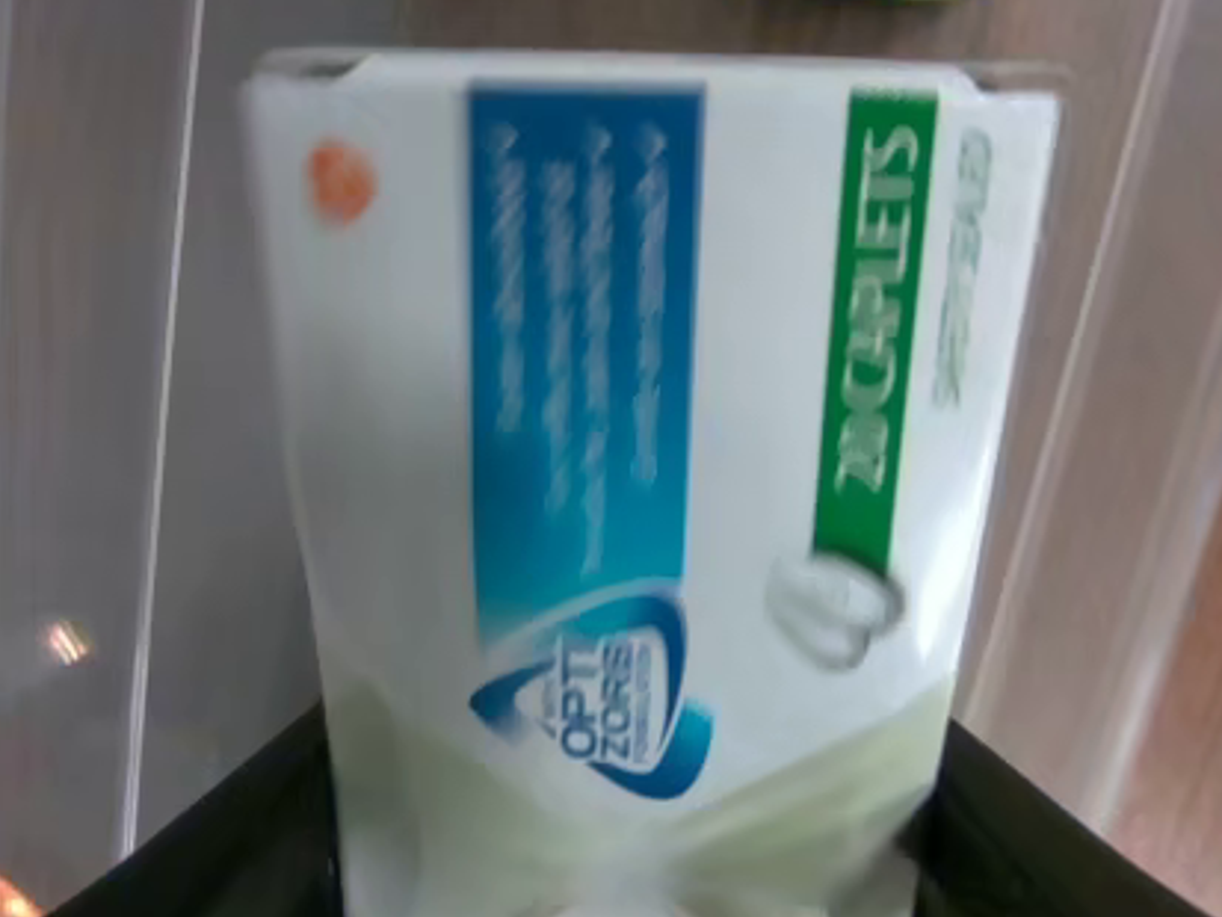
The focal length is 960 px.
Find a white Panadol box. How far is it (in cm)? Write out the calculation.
Location: (649, 273)
Edge pixels: (294, 491), (989, 491)
Size in the image = 989 - 294 = 695 px
Real size ≈ 5.0 cm
Distance from the camera = focal length × real size / size in the image = 960 × 5.0 / 695 = 6.9 cm
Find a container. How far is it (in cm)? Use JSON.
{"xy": [1182, 7], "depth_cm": 17.3}
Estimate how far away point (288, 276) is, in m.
0.065
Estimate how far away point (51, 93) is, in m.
0.204
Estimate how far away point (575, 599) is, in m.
0.068
